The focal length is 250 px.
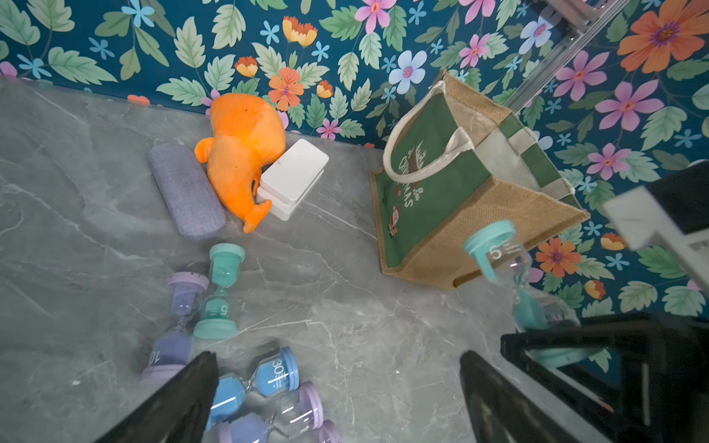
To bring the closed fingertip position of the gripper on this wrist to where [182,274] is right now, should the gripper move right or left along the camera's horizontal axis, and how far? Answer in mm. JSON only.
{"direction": "left", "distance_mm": 177}

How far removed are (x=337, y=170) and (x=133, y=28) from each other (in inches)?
15.06

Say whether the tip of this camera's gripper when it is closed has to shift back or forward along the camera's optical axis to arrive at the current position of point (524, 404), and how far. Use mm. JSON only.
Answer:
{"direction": "back", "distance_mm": 28}

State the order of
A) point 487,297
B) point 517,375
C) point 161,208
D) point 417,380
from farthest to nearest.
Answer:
point 487,297, point 517,375, point 417,380, point 161,208

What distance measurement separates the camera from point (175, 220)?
1.038 feet

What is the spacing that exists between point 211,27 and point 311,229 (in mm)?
338

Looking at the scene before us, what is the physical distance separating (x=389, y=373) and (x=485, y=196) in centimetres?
26.1

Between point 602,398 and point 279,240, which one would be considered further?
point 279,240

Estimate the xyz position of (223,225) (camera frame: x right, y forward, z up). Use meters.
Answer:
(-0.163, 0.342, -0.004)

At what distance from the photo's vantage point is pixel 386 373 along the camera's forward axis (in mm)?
354

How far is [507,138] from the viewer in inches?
18.20

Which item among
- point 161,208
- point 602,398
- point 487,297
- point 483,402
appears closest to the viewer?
point 483,402

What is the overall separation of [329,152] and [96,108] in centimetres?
39.6

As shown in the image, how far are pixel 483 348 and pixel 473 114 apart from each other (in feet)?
1.343

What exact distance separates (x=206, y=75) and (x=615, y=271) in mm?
905

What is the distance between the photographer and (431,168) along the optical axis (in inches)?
13.48

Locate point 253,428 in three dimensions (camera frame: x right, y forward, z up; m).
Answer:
(-0.086, 0.240, -0.187)

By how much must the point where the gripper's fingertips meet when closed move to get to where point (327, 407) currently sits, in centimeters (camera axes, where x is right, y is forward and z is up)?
(-1.8, 20.8, -16.1)

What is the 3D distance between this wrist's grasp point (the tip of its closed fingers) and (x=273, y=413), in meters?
0.247

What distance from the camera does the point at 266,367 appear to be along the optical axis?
0.269 m

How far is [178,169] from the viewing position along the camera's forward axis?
34.4cm

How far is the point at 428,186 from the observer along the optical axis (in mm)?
370

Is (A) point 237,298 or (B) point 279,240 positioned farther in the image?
(B) point 279,240

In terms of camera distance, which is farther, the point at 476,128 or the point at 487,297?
the point at 487,297

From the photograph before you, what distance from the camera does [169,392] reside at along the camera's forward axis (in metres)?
0.071

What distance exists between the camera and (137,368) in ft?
0.826

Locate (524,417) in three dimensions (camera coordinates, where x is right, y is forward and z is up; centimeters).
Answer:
(4.8, 6.5, -4.8)
